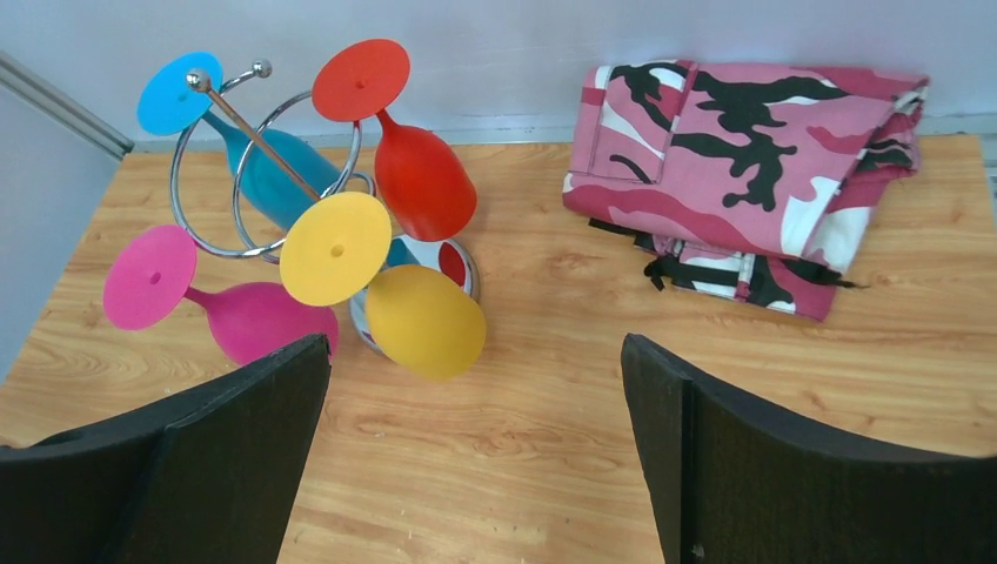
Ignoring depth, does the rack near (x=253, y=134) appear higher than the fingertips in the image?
yes

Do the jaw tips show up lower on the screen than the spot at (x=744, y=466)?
no

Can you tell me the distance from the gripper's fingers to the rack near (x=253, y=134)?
26.9 cm

